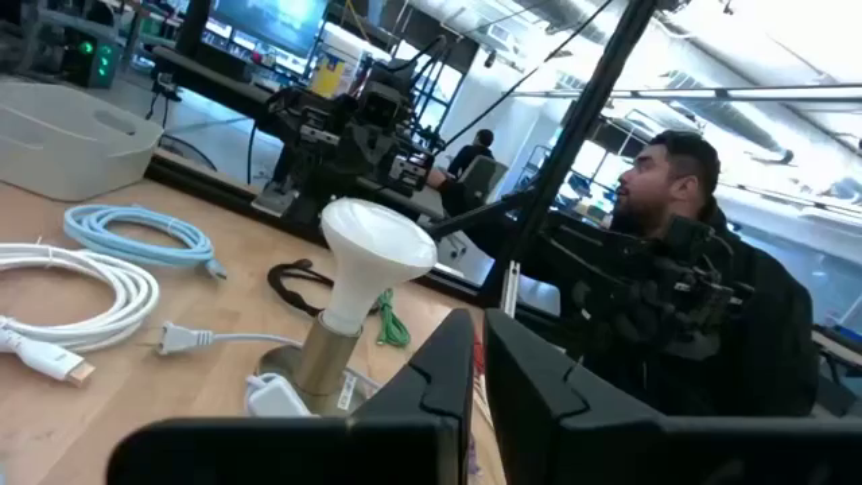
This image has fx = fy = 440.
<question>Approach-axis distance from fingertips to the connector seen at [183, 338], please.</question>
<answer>About 0.21 m.</answer>
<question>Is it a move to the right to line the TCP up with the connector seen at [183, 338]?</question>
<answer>No.</answer>
